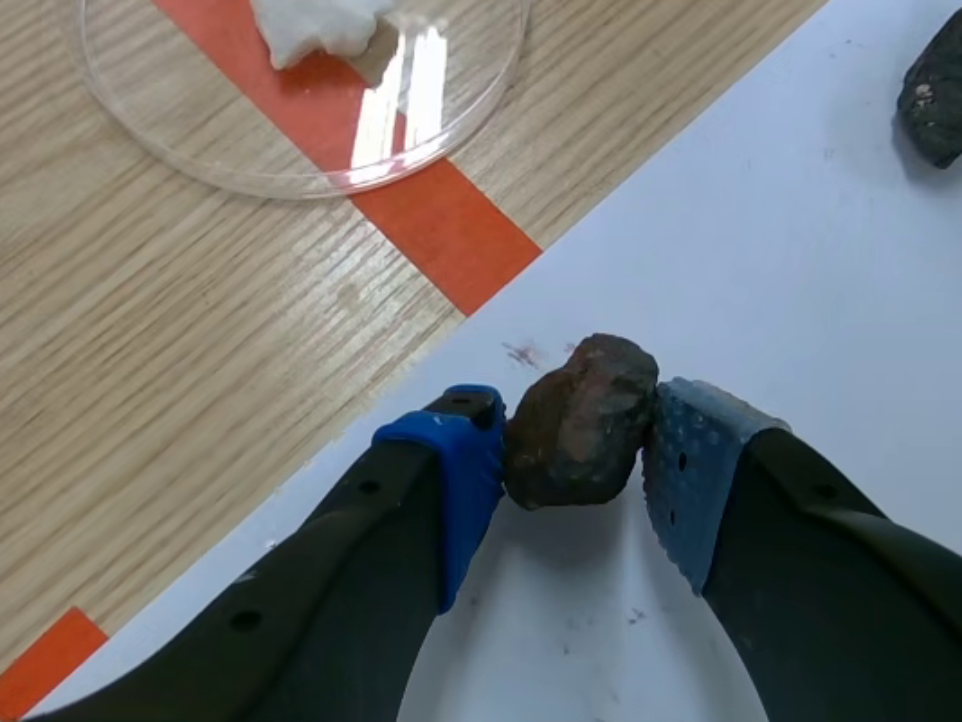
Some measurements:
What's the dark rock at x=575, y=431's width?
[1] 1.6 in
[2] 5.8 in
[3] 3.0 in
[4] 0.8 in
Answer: 4
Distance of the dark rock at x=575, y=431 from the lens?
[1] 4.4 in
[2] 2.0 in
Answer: 1
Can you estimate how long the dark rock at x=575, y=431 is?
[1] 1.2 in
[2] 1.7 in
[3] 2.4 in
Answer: 1
